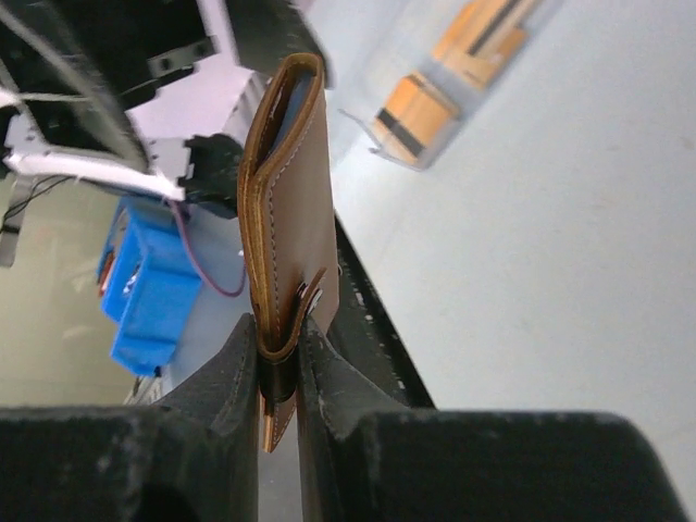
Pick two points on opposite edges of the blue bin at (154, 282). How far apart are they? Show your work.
True size ≈ 31.9 cm
Edges: (135, 373), (168, 209)
Size in the image = √((168 − 135)² + (373 − 209)²) = 167 px
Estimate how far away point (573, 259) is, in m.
0.313
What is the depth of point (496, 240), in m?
0.364
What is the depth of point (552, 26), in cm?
35.9
